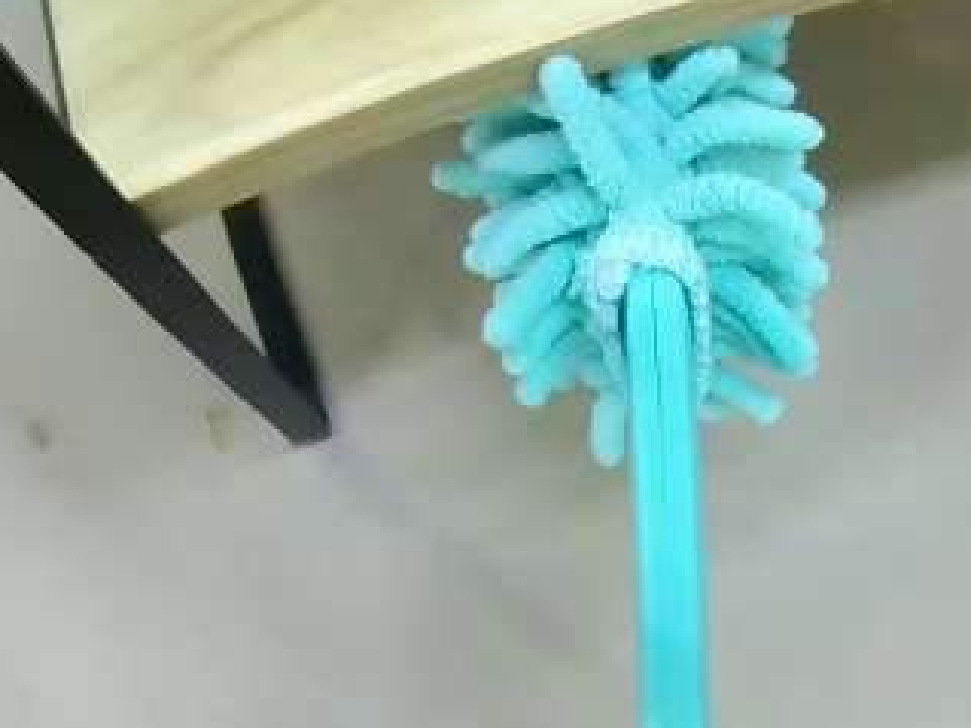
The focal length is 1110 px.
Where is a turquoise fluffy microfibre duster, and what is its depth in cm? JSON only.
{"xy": [668, 159], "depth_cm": 16.7}
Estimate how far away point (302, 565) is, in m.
0.305
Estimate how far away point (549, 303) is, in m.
0.174
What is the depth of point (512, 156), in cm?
16.7
